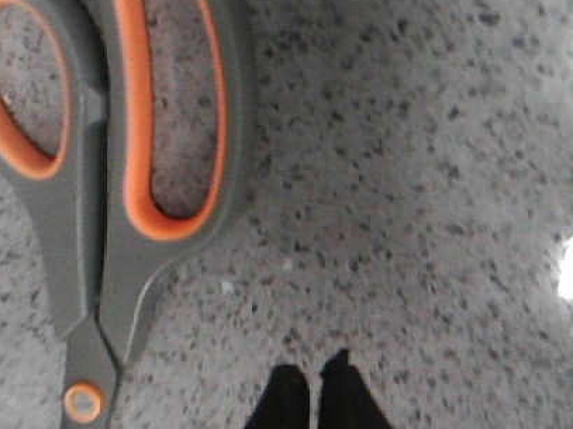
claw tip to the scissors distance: 0.079 meters.
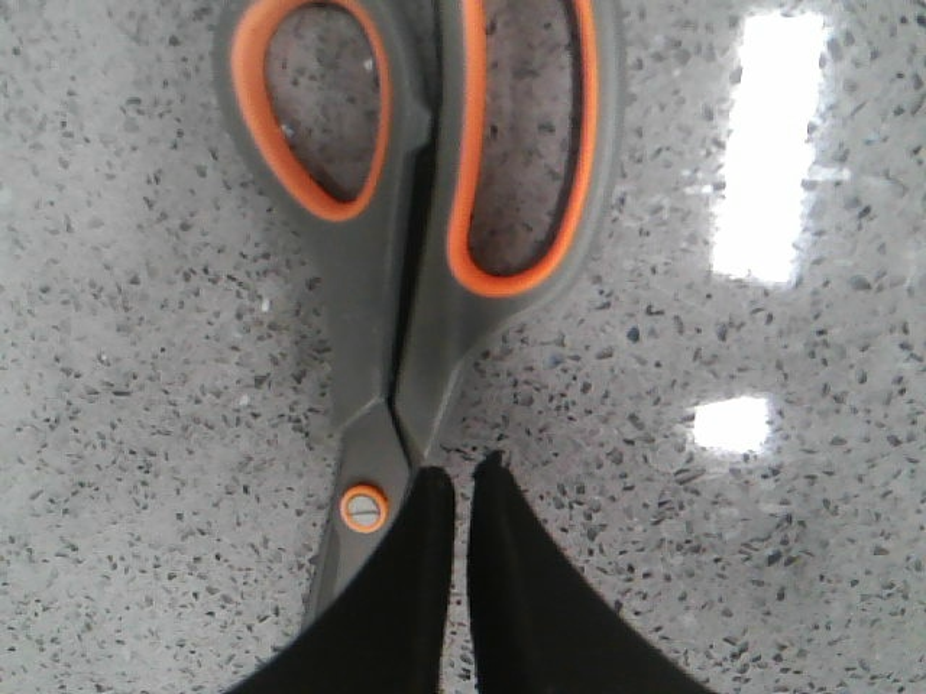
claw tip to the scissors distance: 0.046 meters.
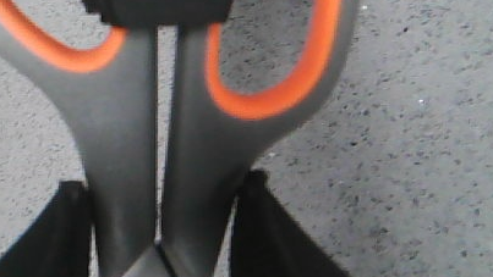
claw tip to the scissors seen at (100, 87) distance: 0.036 meters.
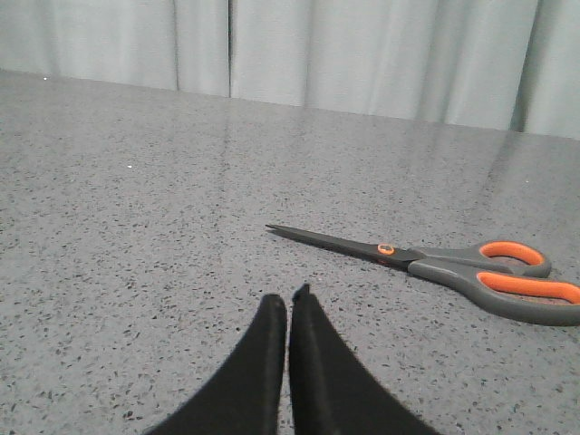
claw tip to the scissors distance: 0.196 meters.
